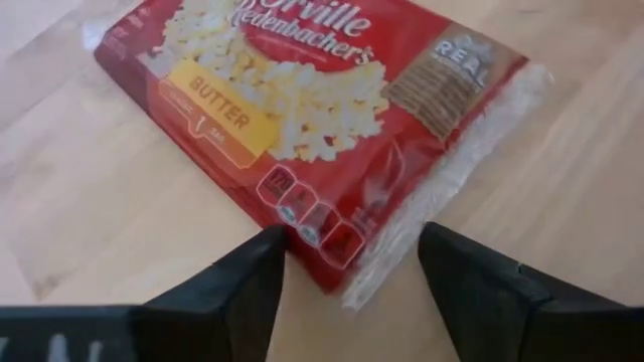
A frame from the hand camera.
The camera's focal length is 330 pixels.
From the look of it, point [576, 38] is 11 centimetres from the camera.
From the viewpoint of this photo, point [184, 43] is 12 centimetres away.
Point [67, 211] has a depth from the camera of 13 centimetres.
Point [594, 110] is at a depth of 10 centimetres.
